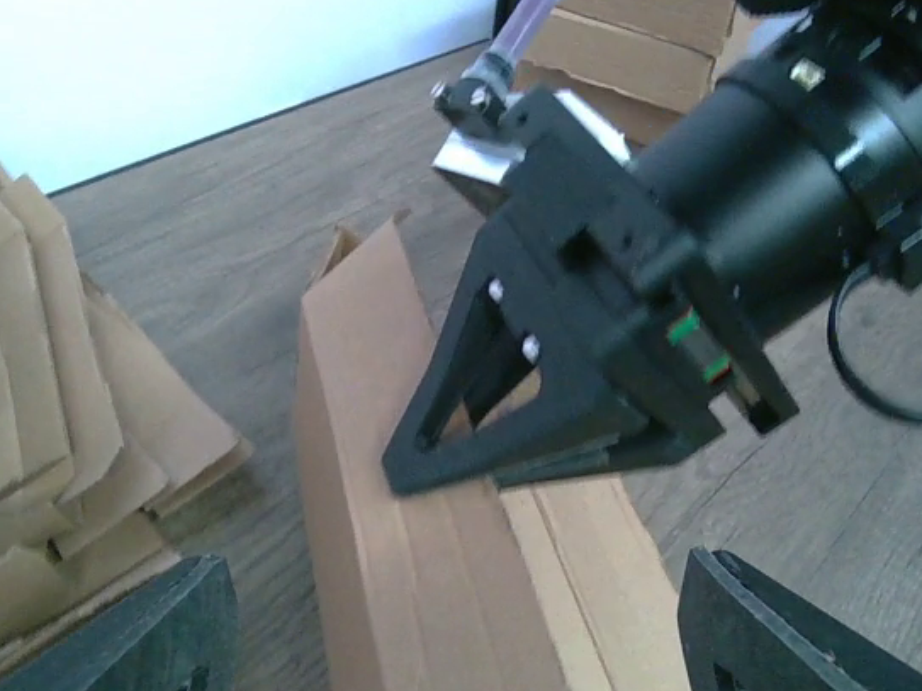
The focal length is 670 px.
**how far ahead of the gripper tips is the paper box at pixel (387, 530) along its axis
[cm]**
About 7.2 cm.

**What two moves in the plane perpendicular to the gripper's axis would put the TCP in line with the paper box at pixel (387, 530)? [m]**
Move the gripper 0.019 m to the left and 0.049 m down.

